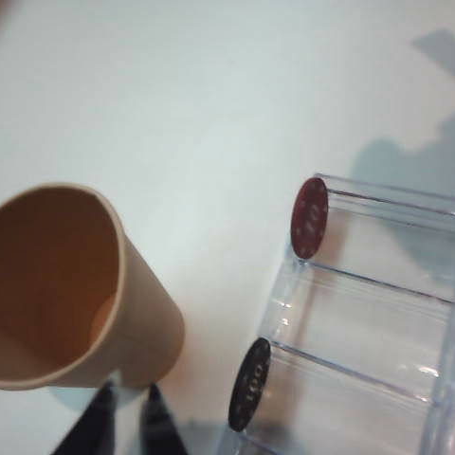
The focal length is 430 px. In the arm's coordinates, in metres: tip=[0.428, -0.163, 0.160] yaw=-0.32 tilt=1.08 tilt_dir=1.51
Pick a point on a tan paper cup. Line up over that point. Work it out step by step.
Tan paper cup: at (56, 302)
Where the gripper would land: (264, 441)
Error right in the picture ≈ -0.085 m
Error up in the picture ≈ 0.057 m
Picture right, in the arm's axes = (cos(yaw), sin(yaw)) = (cos(-0.32), sin(-0.32)) = (0.949, -0.315)
Picture up, in the arm's axes = (-sin(yaw), cos(yaw)) = (0.315, 0.949)
Move = error right * picture right + error up * picture up = -0.085 * (0.949, -0.315) + 0.057 * (0.315, 0.949) = (-0.063, 0.081) m
Target = tip + move = (0.428, -0.163) + (-0.063, 0.081) = (0.365, -0.082) m
Distance to move = sqrt((-0.063)^2 + 0.081^2) = 0.103 m
Lined up before moving (within 0.02 m)? 0.103 >= 0.02, so no
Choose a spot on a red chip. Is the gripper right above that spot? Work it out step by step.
Red chip: at (309, 215)
Where the gripper would land: (264, 441)
Error right in the picture ≈ 0.036 m
Error up in the picture ≈ 0.090 m
Picture right, in the arm's axes = (cos(yaw), sin(yaw)) = (cos(-0.32), sin(-0.32)) = (0.949, -0.315)
Picture up, in the arm's axes = (-sin(yaw), cos(yaw)) = (0.315, 0.949)
Move = error right * picture right + error up * picture up = 0.036 * (0.949, -0.315) + 0.090 * (0.315, 0.949) = (0.063, 0.074) m
Target = tip + move = (0.428, -0.163) + (0.063, 0.074) = (0.491, -0.089) m
Distance to move = sqrt(0.063^2 + 0.074^2) = 0.097 m
Lined up (within 0.02 m)? 0.097 >= 0.02, so no
